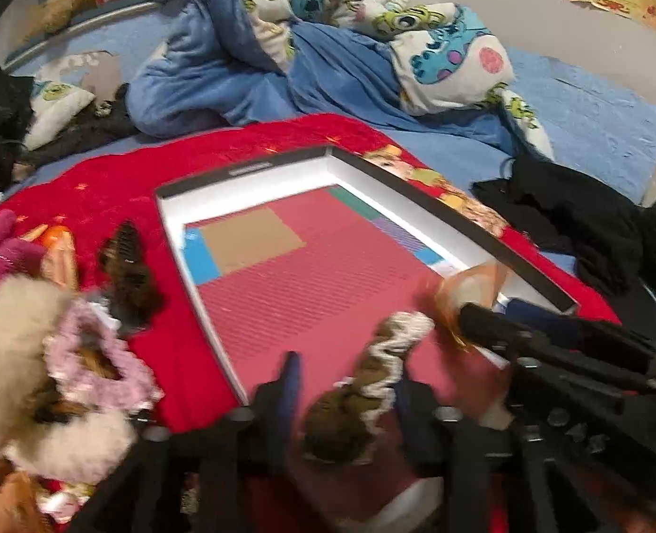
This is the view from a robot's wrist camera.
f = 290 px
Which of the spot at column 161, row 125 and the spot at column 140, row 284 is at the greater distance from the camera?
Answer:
The spot at column 161, row 125, by depth.
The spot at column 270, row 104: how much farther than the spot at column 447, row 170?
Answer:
My estimate is 132 mm.
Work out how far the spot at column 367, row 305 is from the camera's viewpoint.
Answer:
Around 188 mm.
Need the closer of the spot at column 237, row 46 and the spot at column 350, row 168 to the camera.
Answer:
That would be the spot at column 350, row 168.
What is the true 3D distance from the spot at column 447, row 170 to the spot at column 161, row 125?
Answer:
It's about 584 mm.
